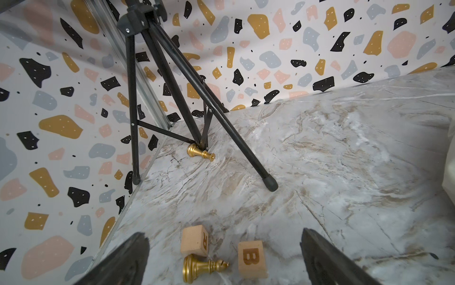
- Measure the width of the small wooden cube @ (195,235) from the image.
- 1.4 in.
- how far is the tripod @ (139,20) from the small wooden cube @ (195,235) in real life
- 11.1 in.
